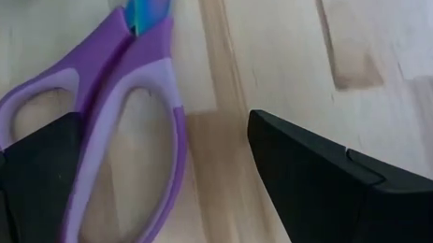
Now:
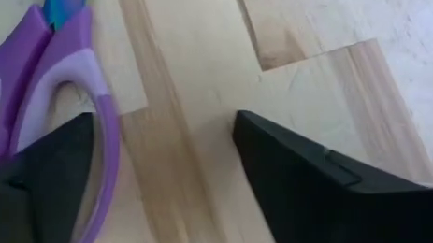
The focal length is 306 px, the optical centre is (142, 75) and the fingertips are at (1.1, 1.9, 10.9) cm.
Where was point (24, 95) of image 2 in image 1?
[100, 92]
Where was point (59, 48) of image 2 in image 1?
[139, 54]
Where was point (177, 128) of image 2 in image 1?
[243, 133]
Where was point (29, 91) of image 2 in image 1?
[106, 91]
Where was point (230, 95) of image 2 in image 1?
[299, 109]
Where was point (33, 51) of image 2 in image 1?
[112, 53]
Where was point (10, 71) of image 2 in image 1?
[89, 69]
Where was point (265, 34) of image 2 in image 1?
[343, 52]
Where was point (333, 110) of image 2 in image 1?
[405, 137]
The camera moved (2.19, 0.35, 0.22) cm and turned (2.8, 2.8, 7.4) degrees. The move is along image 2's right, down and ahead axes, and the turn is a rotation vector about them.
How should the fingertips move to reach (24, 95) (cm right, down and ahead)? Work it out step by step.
Match in image 1: (100, 92)
Lens distortion: small
With the camera's turn undone = (100, 92) rotated by (-2.8, -2.8, -7.4) degrees = (88, 114)
Disparity in x = 88 − 24 = 64 px
Pixels from centre = 88 − 142 = -54 px
Depth = (focal length × move right − pixels from centre × move ahead) / disparity = (306 × 2.19 − (-54) × 0.22) / 64 = (670.14 − (-11.88)) / 64 = 682.02 / 64 = 10.7 cm
Right of the camera = (x − centre x) × depth / focal length = (24 − 142) × 10.7 / 306 = -4.1 cm
Down from the camera = (y − centre y) × depth / focal length = (95 − 75) × 10.7 / 306 = 0.7 cm
Offset = (right, down, depth) − fingertips = (-4.1, 0.7, 10.7) − (1.1, 1.9, 10.9) = (-5.2, -1.2, -0.2) cm
Between the fingers? no
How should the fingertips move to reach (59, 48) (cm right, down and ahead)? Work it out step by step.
Match in image 1: (139, 54)
Lens distortion: small
With the camera's turn undone = (139, 54) rotated by (-2.8, -2.8, -7.4) degrees = (122, 70)
Disparity in x = 122 − 59 = 63 px
Pixels from centre = 122 − 142 = -20 px
Depth = (focal length × move right − pixels from centre × move ahead) / disparity = (306 × 2.19 − (-20) × 0.22) / 63 = (670.14 − (-4.4)) / 63 = 674.54 / 63 = 10.7 cm
Right of the camera = (x − centre x) × depth / focal length = (59 − 142) × 10.7 / 306 = -2.9 cm
Down from the camera = (y − centre y) × depth / focal length = (48 − 75) × 10.7 / 306 = -0.9 cm
Offset = (right, down, depth) − fingertips = (-2.9, -0.9, 10.7) − (1.1, 1.9, 10.9) = (-4.0, -2.8, -0.2) cm
Between the fingers? no
